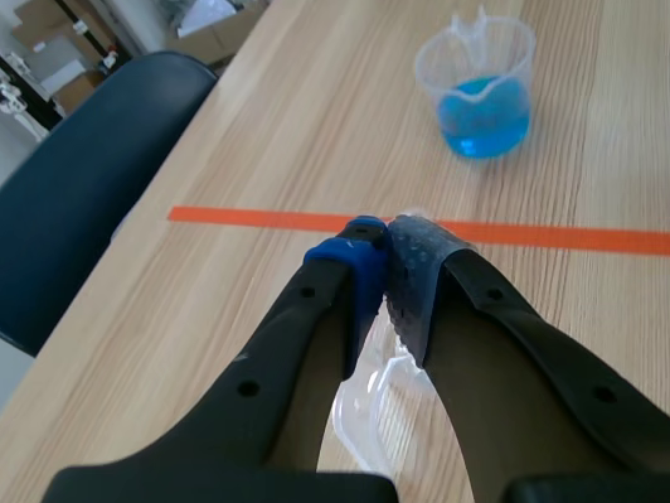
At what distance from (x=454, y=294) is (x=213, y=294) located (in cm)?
38.7

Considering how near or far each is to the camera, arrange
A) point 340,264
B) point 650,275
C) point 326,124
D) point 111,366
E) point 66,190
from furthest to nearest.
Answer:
point 66,190
point 326,124
point 111,366
point 650,275
point 340,264

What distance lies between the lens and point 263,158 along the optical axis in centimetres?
55.3

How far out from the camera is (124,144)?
2.150 feet

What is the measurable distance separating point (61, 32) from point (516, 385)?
2644 mm

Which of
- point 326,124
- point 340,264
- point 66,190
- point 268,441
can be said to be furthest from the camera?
point 66,190

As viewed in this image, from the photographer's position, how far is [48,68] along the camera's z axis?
213.2 centimetres

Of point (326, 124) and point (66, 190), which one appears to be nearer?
point (326, 124)

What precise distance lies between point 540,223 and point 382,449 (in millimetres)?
203

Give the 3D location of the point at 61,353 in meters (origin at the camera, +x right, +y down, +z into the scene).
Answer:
(-0.270, 0.101, 0.489)

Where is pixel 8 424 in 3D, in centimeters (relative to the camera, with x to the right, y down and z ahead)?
(-30.3, 16.0, 45.9)

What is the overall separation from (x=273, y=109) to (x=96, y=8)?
87.73 inches

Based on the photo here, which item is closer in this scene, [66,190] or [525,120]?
[525,120]

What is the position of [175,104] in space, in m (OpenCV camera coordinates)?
(-0.221, -0.205, 0.685)

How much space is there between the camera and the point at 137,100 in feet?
2.187

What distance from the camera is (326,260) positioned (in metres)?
0.105

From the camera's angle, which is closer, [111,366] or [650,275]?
[650,275]

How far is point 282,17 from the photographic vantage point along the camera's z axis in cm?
74.6

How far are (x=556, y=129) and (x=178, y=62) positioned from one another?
51.0cm

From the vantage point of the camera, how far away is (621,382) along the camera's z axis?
0.069m

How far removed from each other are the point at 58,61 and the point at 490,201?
7.603ft

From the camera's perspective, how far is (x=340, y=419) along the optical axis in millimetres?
342

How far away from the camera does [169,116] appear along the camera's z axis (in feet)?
2.236
